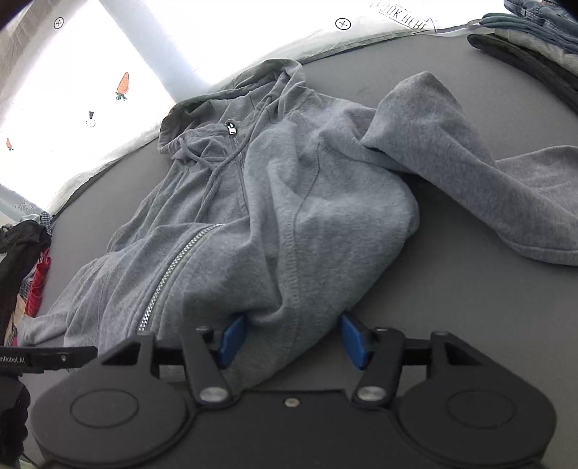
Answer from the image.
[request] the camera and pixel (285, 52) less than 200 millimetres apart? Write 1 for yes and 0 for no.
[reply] 0
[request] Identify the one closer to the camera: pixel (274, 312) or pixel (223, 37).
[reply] Pixel (274, 312)
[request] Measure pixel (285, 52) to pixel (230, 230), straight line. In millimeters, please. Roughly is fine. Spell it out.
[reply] Four hundred forty-one millimetres
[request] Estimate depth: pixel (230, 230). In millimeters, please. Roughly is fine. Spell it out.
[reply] One hundred fifty-six millimetres
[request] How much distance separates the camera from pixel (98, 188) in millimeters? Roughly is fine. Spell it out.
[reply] Five hundred twenty-six millimetres
